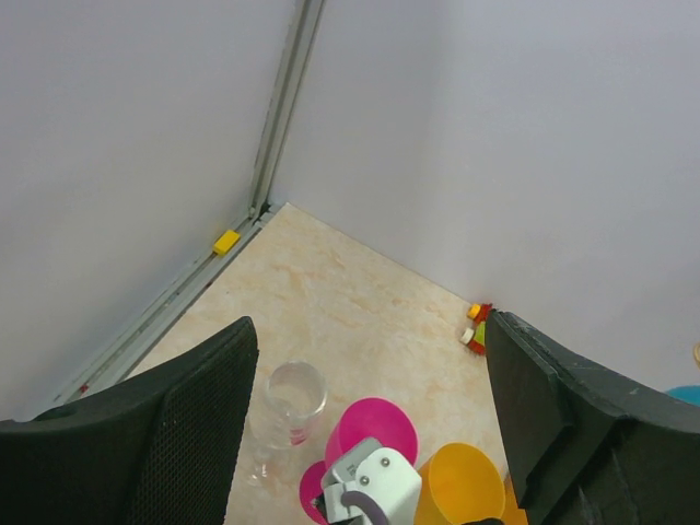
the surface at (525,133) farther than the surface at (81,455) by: 59.1 centimeters.
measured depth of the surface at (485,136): 67.5 centimeters.
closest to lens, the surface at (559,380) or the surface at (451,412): The surface at (559,380).
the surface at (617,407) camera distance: 7.2 centimeters.
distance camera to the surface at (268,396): 43.1 centimeters.
